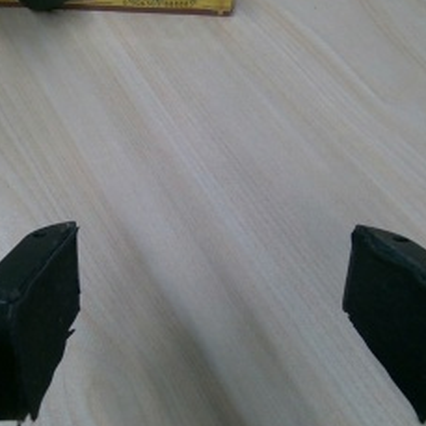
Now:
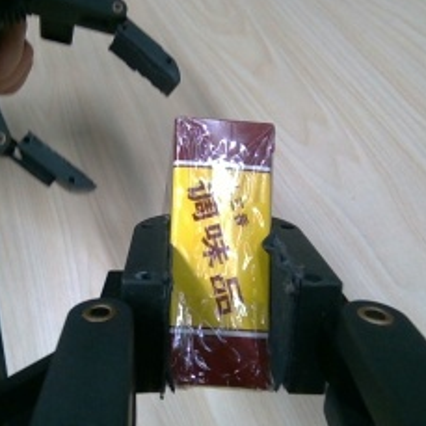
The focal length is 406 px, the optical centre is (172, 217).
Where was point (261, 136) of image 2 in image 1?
moved
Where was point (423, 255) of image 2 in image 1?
[408, 68]
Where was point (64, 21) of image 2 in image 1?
moved
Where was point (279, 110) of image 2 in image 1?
out of view
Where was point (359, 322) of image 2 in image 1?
on the gripper
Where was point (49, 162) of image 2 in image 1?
moved
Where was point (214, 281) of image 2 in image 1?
out of view
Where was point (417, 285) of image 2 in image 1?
[408, 101]
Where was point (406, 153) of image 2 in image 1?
out of view
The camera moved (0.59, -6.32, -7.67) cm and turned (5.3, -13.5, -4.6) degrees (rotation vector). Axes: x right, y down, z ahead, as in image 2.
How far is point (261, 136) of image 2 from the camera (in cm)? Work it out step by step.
Match in image 1: it moved, so can't triangulate
Estimated depth: about 10.1 cm
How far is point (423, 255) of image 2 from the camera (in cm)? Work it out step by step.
Match in image 1: (408, 68)
Lens distortion: small
With the camera's turn undone = (408, 68) rotated by (-5.3, 13.5, 4.6) degrees = (561, 112)
Shift in y = 112 - 255 = -143 px
Pixels from centre = 112 - 217 = -105 px
Depth = (focal length * move down - pixels from centre * move ahead) / shift = (406 * (-6.32) - (-105) * (-7.67)) / (-143) = (-2565.92 - 805.35) / (-143) = -3371.27 / (-143) = 23.6 cm
